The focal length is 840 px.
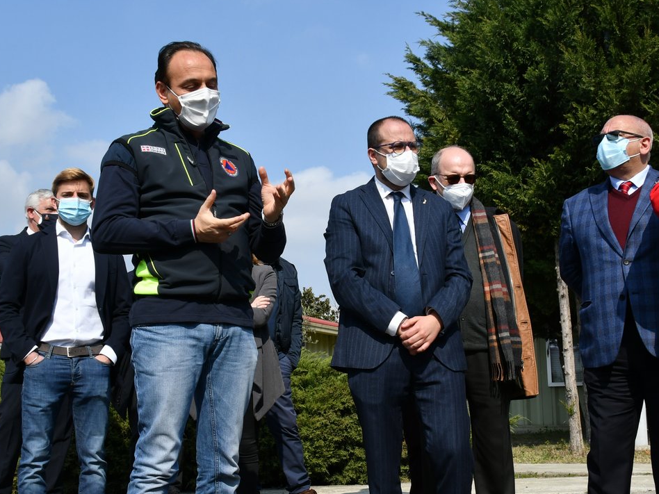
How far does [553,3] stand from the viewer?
1213cm

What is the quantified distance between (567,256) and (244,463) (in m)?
2.31

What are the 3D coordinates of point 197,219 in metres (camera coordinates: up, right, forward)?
(0.11, -0.52, 3.35)

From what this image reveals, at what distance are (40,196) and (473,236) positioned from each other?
11.4ft

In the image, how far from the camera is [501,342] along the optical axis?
4.76 metres

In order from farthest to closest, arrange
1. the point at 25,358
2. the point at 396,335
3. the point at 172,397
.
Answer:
the point at 25,358, the point at 396,335, the point at 172,397

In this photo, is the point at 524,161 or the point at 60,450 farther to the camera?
the point at 524,161

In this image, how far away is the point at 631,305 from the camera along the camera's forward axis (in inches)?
163

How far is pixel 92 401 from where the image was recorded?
4843mm

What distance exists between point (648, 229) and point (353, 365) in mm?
1635

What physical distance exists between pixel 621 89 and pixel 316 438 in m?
7.10

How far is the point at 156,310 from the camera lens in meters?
3.44

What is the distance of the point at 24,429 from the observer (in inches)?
189

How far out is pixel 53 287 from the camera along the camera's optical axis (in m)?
4.98

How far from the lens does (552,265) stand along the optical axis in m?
15.0

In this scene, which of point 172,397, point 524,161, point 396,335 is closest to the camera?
point 172,397

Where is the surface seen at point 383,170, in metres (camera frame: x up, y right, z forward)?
(0.40, 0.28, 4.44)

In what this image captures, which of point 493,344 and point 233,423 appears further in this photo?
point 493,344

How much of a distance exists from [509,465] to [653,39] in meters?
8.71

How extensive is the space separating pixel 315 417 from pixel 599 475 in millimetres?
3609

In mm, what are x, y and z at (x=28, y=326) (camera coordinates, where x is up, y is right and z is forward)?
(-475, -1799, 5013)

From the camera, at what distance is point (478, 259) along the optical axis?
196 inches

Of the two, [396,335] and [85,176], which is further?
[85,176]
